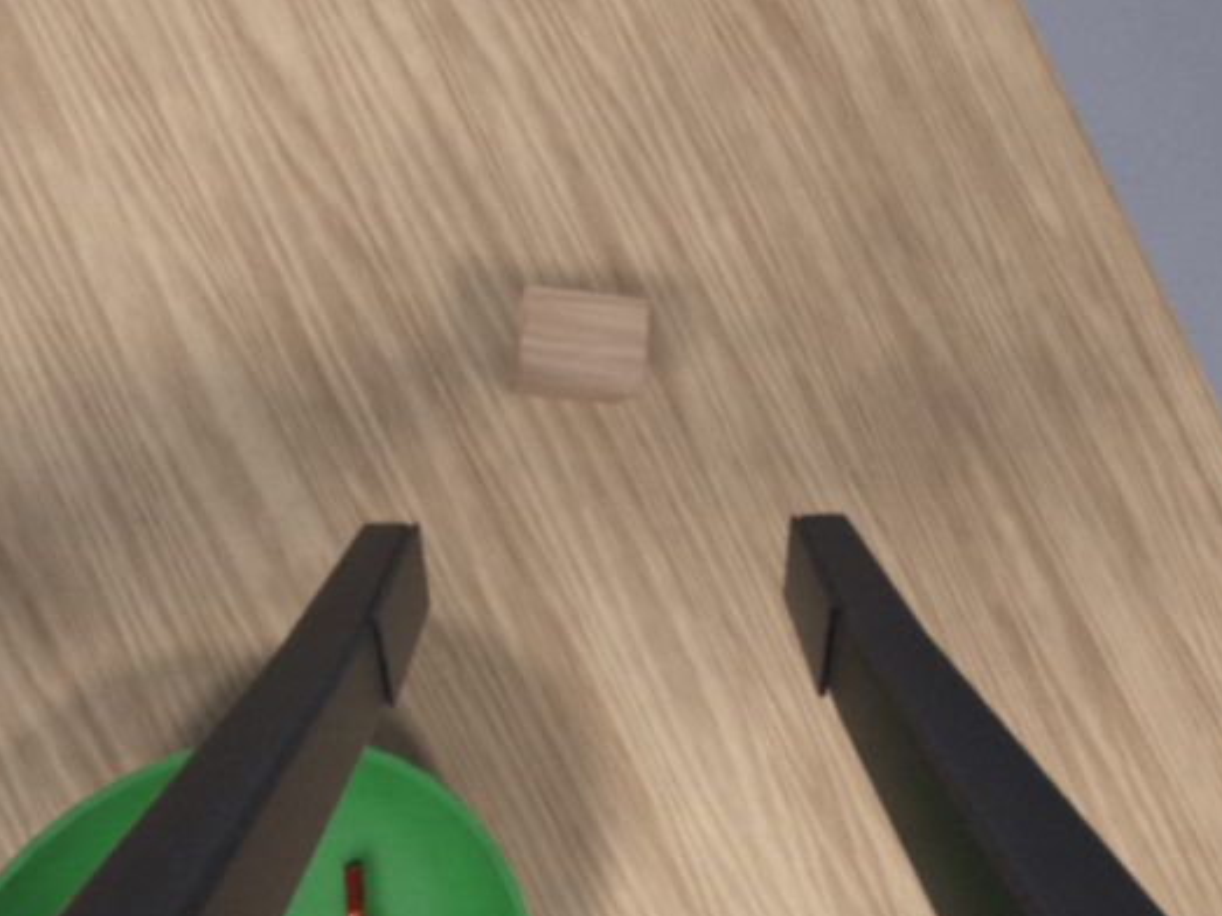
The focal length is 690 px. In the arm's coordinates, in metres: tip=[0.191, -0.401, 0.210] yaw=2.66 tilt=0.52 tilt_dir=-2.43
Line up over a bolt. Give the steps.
Bolt: at (353, 896)
Going straight down, the gripper lands at: (536, 504)
Offset right in the picture ≈ -0.059 m
Offset up in the picture ≈ -0.118 m
Picture right, in the arm's axes = (cos(yaw), sin(yaw)) = (cos(2.66), sin(2.66)) = (-0.886, 0.463)
Picture up, in the arm's axes = (-sin(yaw), cos(yaw)) = (-0.463, -0.886)
Move = offset right × picture right + offset up × picture up = -0.059 × (-0.886, 0.463) + (-0.118) × (-0.463, -0.886) = (0.107, 0.077) m
New position = tip + move = (0.191, -0.401) + (0.107, 0.077) = (0.298, -0.324) m
Length of the move = √(0.107² + 0.077²) = 0.132 m
Lined up to begin with (within 0.02 m)? 0.132 ≥ 0.02, so no
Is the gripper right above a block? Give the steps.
Block: at (580, 344)
Going straight down, the gripper lands at: (536, 504)
Offset right in the picture ≈ 0.010 m
Offset up in the picture ≈ 0.053 m
Picture right, in the arm's axes = (cos(yaw), sin(yaw)) = (cos(2.66), sin(2.66)) = (-0.886, 0.463)
Picture up, in the arm's axes = (-sin(yaw), cos(yaw)) = (-0.463, -0.886)
Move = offset right × picture right + offset up × picture up = 0.010 × (-0.886, 0.463) + 0.053 × (-0.463, -0.886) = (-0.033, -0.042) m
New position = tip + move = (0.191, -0.401) + (-0.033, -0.042) = (0.158, -0.443) m
Length of the move = √((-0.033)² + (-0.042)²) = 0.053 m
Lined up (within 0.02 m)? 0.053 ≥ 0.02, so no
